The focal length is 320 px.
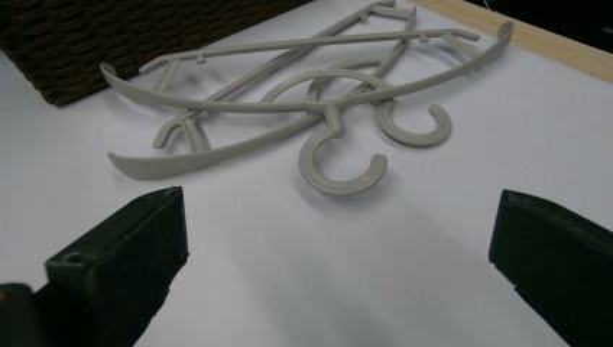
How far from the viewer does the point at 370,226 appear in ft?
0.722

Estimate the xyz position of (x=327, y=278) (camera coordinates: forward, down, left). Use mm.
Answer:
(200, 67, -14)

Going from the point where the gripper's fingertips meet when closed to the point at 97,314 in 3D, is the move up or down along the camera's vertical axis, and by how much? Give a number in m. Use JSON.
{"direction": "down", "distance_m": 0.018}

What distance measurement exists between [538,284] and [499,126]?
0.776 feet

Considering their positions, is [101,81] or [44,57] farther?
[101,81]

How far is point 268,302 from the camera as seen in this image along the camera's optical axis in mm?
192

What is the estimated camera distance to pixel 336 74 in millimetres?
312

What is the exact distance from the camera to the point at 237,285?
0.657 ft

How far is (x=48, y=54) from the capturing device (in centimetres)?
28.6

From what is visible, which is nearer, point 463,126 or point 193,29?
point 463,126

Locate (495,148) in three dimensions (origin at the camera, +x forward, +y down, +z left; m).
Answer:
(0.256, -0.021, -0.155)

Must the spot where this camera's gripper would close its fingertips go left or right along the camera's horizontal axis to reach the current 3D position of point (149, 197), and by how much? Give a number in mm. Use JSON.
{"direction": "left", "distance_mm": 48}

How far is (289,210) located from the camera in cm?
23.2

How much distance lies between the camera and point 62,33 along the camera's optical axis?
0.284 metres

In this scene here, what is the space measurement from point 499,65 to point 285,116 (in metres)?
0.229

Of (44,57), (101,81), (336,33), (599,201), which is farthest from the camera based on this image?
(336,33)

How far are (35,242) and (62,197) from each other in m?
0.039

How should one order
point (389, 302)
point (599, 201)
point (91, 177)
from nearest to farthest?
point (389, 302) < point (599, 201) < point (91, 177)

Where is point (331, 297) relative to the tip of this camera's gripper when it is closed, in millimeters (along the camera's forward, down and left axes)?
(80, 69, -7)

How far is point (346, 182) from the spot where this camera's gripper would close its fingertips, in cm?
11.7

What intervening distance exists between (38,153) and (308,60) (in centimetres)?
27.6

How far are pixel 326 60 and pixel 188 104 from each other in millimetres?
155

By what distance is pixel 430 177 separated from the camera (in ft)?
0.797

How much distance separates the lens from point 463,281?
0.634 ft

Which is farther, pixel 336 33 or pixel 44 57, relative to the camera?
pixel 336 33

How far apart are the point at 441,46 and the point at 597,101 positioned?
0.151m

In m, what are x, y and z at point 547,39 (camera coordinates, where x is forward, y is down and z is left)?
(0.386, -0.165, -0.299)
